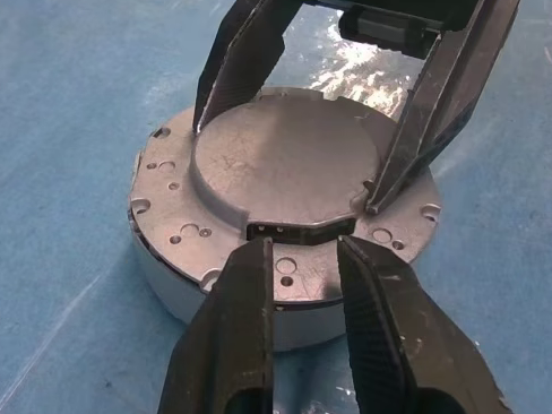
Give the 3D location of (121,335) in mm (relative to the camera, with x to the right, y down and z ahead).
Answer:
(-49, 41, 139)

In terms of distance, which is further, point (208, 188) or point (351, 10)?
point (351, 10)

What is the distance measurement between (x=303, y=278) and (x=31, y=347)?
89mm

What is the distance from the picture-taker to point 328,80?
24.9cm

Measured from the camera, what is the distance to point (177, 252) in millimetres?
117

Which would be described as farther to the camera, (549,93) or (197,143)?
(549,93)

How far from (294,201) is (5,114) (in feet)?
0.528

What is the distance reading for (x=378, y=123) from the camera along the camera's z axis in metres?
0.150

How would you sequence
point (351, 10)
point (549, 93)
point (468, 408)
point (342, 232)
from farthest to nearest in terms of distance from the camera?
point (549, 93), point (351, 10), point (342, 232), point (468, 408)

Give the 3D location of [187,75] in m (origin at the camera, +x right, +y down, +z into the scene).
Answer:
(-0.048, -0.071, 0.238)

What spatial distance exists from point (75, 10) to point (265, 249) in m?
0.259

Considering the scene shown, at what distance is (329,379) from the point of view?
13.7cm

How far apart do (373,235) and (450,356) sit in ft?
0.190

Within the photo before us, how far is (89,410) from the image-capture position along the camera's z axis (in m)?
0.123

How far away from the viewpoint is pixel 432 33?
0.150 m

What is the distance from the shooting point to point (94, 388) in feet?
0.418

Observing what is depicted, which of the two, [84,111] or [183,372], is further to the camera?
[84,111]

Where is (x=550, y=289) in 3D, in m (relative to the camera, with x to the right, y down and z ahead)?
(0.101, 0.030, 0.167)

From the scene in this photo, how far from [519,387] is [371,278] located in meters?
0.095

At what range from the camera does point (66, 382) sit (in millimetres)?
127

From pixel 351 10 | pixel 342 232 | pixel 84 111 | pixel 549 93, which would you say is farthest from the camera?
pixel 549 93

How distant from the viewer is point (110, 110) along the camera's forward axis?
0.213 m

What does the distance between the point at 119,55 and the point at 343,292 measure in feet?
0.670
